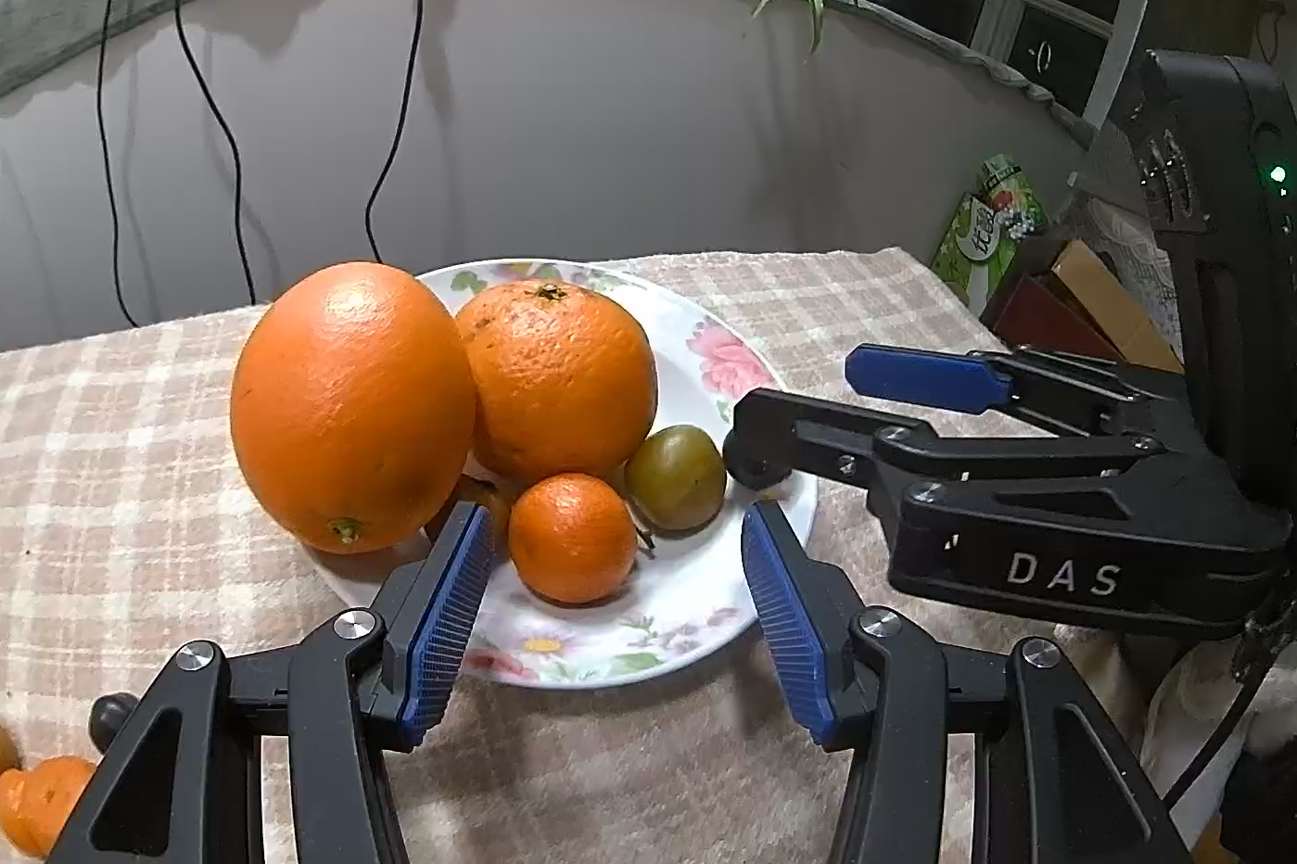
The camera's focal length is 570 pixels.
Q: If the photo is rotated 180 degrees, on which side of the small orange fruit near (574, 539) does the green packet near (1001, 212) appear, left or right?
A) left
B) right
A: A)
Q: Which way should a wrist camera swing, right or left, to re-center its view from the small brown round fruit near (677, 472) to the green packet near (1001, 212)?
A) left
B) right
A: B)
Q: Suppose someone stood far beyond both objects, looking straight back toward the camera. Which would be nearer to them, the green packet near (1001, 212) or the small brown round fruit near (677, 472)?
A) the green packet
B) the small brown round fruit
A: A)
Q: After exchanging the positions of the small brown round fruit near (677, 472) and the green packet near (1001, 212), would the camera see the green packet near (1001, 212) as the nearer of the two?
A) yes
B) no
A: A)
